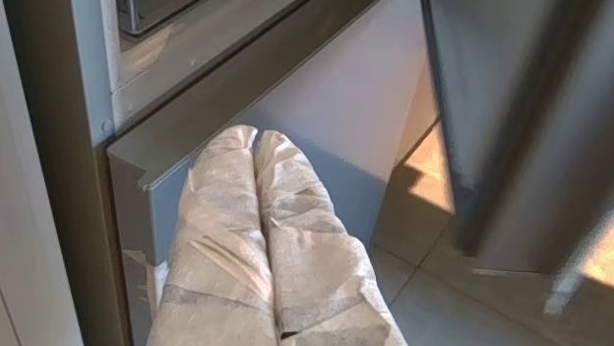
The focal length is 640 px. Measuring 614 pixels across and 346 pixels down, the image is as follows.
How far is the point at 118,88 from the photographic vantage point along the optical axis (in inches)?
19.06

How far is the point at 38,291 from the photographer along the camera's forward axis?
53.9 cm

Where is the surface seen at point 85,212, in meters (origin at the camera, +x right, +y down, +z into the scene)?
(-0.193, 0.034, 0.532)

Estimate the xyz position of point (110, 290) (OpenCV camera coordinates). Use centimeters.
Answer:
(-18.9, 11.3, 59.2)

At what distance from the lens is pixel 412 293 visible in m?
1.411

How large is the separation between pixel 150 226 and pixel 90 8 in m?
0.175

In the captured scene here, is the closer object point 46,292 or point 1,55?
point 1,55

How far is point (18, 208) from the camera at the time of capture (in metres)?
0.469

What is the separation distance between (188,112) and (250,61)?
9.7cm

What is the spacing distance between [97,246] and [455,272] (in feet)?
3.448

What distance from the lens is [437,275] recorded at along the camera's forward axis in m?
1.455

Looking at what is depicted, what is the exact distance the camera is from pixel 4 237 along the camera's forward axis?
1.533ft

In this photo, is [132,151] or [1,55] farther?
[132,151]

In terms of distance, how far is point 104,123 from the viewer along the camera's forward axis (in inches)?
19.07

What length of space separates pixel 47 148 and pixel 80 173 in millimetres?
34

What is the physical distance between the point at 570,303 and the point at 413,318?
339mm

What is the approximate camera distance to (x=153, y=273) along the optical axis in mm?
546

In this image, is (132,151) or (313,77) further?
(313,77)

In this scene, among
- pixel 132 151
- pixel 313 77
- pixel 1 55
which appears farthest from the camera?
pixel 313 77

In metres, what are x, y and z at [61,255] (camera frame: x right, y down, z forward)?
(-0.237, 0.080, 0.588)

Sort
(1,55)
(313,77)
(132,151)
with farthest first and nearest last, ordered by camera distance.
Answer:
1. (313,77)
2. (132,151)
3. (1,55)

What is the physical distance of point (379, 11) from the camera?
73.5 cm

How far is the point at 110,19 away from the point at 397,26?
44.9 centimetres
